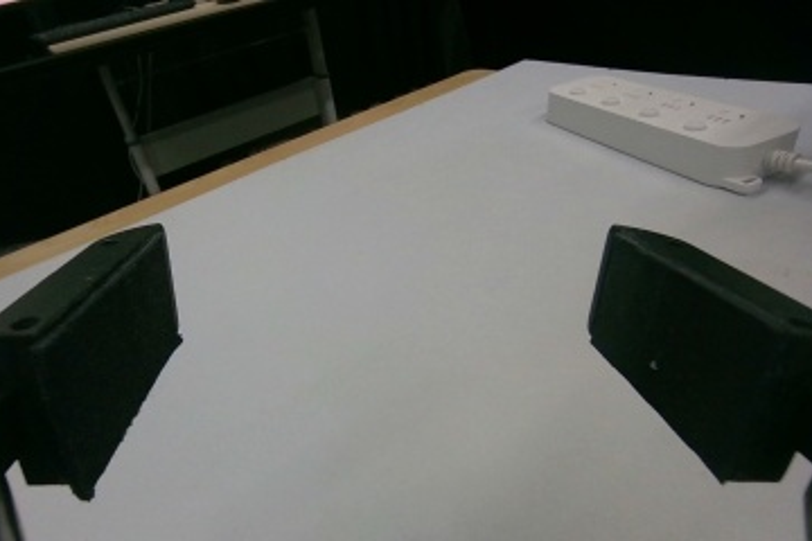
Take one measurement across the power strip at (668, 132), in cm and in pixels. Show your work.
Actual size ~ 19.3 cm
Endpoints: (548, 105), (766, 155)
Size in the image = sqrt((766 - 548)**2 + (155 - 105)**2) = 224 px
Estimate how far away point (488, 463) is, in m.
0.21
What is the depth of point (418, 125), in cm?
56.7
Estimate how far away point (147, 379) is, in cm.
8.8
